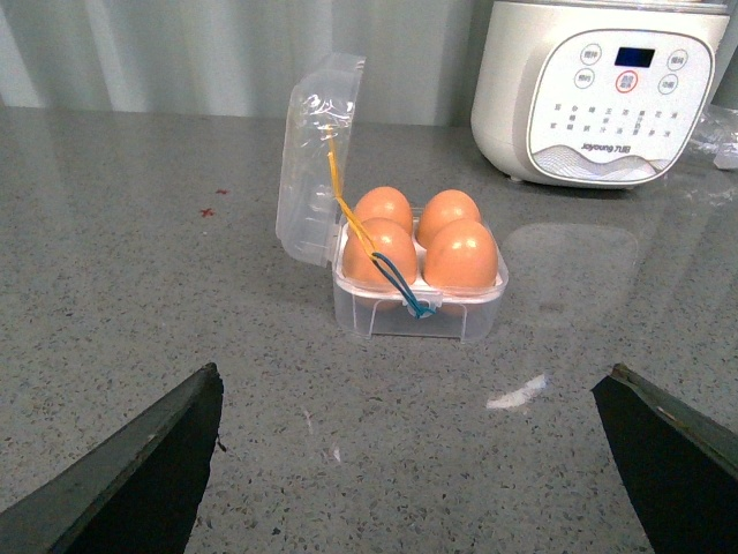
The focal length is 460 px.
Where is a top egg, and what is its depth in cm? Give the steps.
Location: (452, 204)
Edge pixels: (417, 228), (473, 200)
Size in pixels = sqrt((473 - 417)**2 + (228 - 200)**2) = 63 px
Real size ~ 3.9 cm
Depth = focal length * real size / size in pixels = 460 * 3.9 / 63 = 28.5 cm
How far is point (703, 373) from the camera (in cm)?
25.6
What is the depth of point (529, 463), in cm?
20.1
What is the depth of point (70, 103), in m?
0.668
